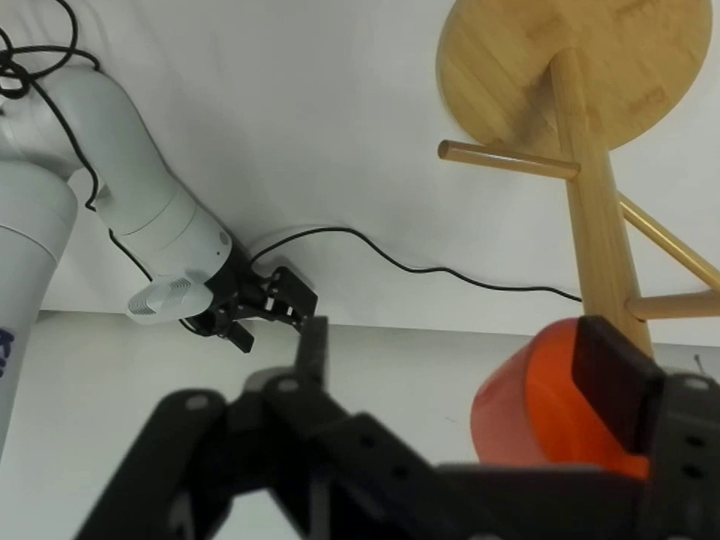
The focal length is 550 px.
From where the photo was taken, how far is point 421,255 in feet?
1.815

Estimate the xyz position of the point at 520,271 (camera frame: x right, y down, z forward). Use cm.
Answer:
(16.0, 0.1, 55.2)

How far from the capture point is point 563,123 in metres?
0.331

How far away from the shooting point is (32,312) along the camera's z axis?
1.169 feet

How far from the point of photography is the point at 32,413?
2.179 ft

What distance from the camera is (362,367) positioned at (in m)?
0.644

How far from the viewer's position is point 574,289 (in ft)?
1.846

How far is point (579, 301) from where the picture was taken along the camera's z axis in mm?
576

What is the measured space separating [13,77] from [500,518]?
460mm

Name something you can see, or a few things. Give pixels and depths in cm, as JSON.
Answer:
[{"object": "wooden mug tree", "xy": [599, 217], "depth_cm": 26.8}, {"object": "orange mug", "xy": [541, 409], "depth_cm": 17.9}]

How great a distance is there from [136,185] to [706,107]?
43.7 centimetres

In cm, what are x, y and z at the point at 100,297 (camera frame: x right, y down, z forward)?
(-33.4, 3.5, 70.0)

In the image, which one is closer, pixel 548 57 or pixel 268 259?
pixel 548 57

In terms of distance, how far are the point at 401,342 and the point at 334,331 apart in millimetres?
84

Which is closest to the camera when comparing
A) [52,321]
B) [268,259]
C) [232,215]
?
[232,215]

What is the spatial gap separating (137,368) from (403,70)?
19.48 inches

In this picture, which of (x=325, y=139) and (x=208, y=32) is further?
(x=325, y=139)

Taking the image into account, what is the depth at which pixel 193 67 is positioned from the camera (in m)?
0.424
